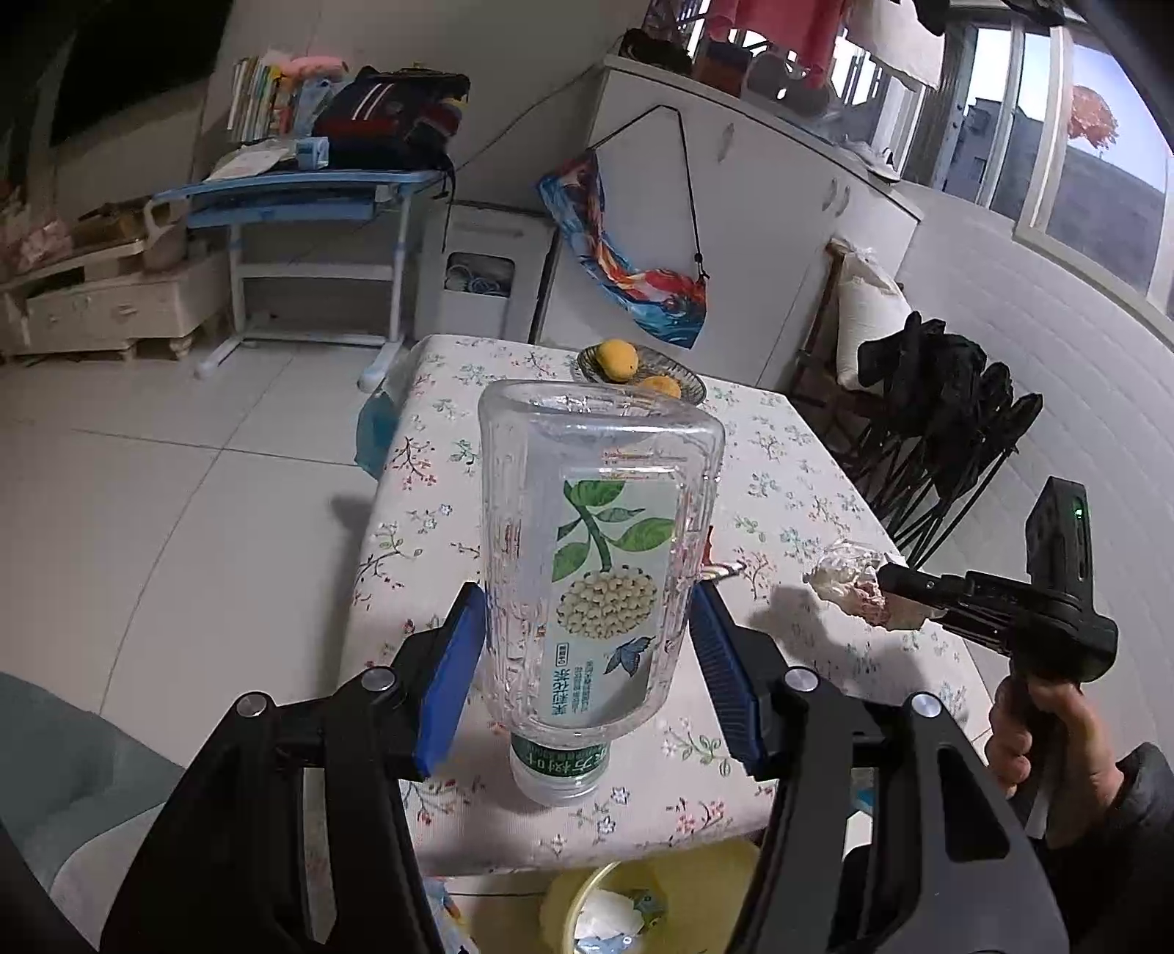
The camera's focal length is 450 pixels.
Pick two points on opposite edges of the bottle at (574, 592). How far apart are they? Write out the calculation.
True span: about 5.0 cm
Endpoints: (487, 594), (691, 591)
Span in pixels = sqrt((691 - 487)^2 + (594 - 591)^2) = 204 px
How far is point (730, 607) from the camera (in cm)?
29.9
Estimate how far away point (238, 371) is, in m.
1.031
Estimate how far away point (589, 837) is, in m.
0.162
